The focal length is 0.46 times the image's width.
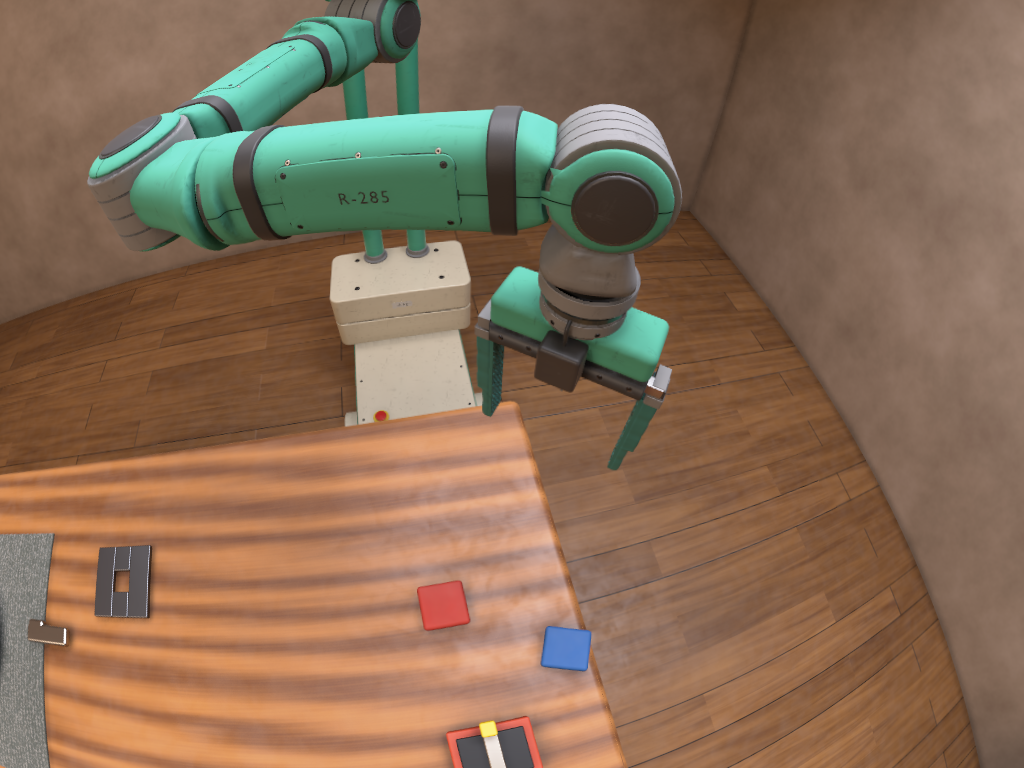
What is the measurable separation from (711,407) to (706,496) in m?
0.389

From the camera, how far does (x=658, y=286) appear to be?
2118 mm

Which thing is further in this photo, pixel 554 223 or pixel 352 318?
pixel 352 318

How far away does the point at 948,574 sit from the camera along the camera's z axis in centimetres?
112.4

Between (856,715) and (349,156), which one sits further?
(856,715)

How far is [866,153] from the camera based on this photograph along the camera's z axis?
51.25 inches

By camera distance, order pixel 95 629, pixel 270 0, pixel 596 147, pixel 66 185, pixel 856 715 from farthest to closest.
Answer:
pixel 66 185, pixel 270 0, pixel 856 715, pixel 95 629, pixel 596 147

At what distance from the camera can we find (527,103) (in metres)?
1.891

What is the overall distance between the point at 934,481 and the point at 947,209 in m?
0.991

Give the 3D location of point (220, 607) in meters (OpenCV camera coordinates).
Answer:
(-0.400, 0.307, 0.504)

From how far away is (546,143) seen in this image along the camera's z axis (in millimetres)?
221

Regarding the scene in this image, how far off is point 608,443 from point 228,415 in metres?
1.394

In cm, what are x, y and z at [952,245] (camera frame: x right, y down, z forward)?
(150.3, -47.3, 104.1)

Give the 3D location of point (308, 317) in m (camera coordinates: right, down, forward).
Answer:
(-0.864, -0.282, 1.846)

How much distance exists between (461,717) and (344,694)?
147 millimetres

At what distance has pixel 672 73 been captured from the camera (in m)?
1.861

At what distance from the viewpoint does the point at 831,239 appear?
161.2 cm

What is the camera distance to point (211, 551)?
55.0 centimetres

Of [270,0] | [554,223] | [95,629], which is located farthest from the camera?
[270,0]

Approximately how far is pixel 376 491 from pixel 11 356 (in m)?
2.870

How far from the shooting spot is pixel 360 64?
1.653 ft

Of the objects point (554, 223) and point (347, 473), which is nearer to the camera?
point (554, 223)

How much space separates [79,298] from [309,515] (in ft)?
8.717
